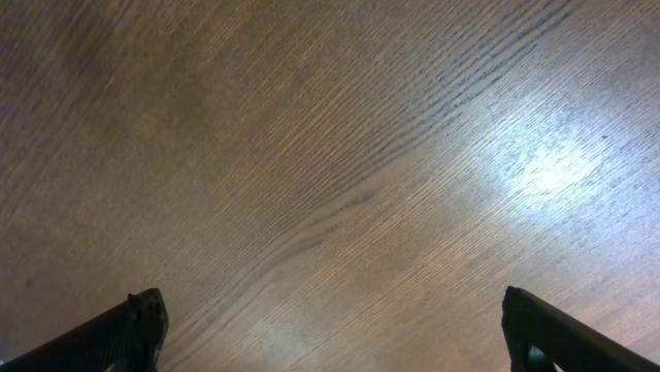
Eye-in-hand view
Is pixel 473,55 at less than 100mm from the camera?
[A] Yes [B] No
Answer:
B
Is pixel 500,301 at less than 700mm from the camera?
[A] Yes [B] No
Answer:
A
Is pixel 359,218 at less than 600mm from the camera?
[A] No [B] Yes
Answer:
B
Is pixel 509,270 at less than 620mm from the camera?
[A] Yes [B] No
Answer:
A
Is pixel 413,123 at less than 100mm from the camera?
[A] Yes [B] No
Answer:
B
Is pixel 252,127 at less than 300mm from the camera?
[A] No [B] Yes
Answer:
B
